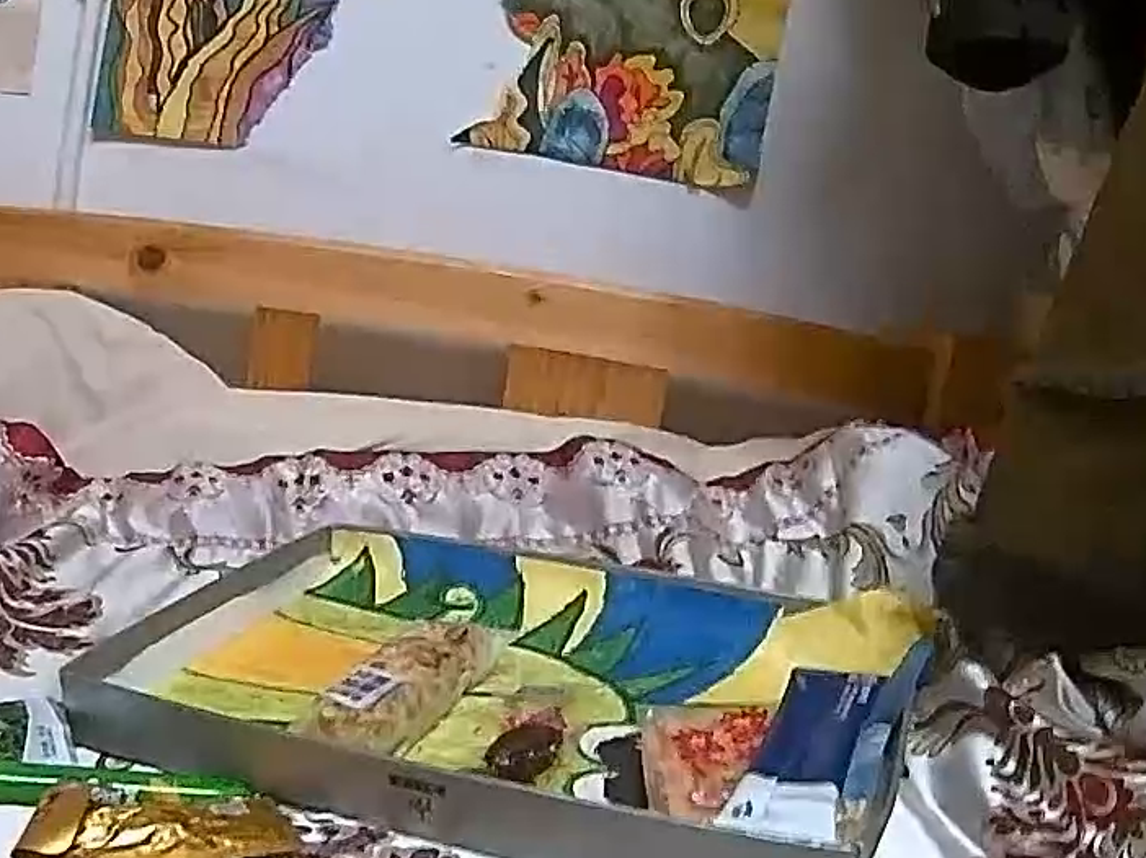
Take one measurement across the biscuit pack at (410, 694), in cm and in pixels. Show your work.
Real size ≈ 4.5 cm
Endpoints: (371, 654), (440, 724)
Size in the image = √((440 - 371)² + (724 - 654)²) = 98 px
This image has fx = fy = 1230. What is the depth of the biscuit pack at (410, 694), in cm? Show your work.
Distance = focal length × real size / size in the image = 1230 × 4.5 / 98 = 56.5 cm
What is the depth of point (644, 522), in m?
0.764
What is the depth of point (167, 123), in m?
0.901
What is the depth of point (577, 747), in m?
0.548
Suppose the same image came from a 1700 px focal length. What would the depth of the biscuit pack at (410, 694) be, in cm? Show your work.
Distance = focal length × real size / size in the image = 1700 × 4.5 / 98 = 78.1 cm
